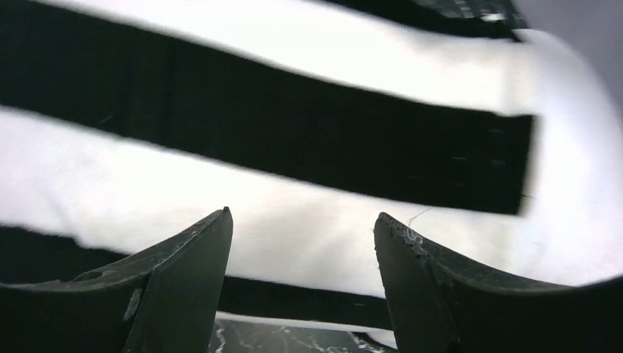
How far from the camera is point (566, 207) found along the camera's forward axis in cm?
21.2

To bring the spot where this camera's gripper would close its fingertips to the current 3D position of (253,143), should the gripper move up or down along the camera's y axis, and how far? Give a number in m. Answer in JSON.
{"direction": "up", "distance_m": 0.038}

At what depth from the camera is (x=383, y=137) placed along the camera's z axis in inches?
7.55

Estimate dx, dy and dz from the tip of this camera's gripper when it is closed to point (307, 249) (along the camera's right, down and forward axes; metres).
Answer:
(0.003, 0.023, 0.034)

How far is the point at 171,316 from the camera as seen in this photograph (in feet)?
0.276

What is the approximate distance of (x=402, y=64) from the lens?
202 mm

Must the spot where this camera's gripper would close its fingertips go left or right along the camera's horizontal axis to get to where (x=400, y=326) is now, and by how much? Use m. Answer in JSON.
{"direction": "right", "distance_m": 0.035}

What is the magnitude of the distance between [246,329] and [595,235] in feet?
0.999

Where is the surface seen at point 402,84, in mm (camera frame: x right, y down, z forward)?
(60, -60, 198)

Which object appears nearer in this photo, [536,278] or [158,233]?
[158,233]

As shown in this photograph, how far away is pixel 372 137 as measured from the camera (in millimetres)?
190

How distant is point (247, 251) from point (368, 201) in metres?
0.076

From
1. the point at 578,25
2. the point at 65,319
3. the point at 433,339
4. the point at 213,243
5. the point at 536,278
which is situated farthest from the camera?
the point at 578,25

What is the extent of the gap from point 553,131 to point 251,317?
0.233m

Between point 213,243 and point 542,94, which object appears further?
point 542,94

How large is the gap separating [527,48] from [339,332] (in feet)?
1.035

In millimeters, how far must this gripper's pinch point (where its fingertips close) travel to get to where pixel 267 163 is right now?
44

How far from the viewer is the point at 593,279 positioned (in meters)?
0.215

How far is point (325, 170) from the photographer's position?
184 mm

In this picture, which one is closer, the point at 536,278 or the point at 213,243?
the point at 213,243

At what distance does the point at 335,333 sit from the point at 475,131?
10.19 inches

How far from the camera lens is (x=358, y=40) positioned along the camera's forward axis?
0.198 meters

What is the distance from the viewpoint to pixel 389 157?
192 millimetres

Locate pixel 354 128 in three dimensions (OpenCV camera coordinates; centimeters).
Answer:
(2.9, -3.0, 18.9)

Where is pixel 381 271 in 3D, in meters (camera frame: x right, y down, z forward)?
(0.032, 0.039, 0.133)

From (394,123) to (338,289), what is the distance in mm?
106

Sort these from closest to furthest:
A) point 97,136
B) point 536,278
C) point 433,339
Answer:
point 433,339, point 97,136, point 536,278
